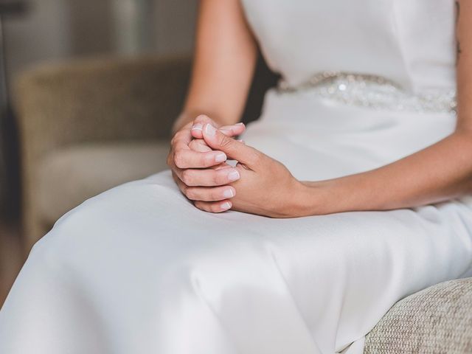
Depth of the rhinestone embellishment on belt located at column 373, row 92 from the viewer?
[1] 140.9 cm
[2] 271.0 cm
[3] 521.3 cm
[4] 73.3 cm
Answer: 1
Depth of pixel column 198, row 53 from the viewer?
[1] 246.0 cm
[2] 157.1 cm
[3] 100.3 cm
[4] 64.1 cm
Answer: 2
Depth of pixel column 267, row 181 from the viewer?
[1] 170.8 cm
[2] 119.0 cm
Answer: 2
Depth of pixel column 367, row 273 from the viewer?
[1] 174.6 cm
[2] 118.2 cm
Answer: 2
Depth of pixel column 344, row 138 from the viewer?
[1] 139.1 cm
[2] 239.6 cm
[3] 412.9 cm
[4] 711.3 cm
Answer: 1
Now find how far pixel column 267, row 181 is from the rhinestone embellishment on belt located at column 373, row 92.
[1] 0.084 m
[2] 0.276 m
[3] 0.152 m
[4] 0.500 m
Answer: 2
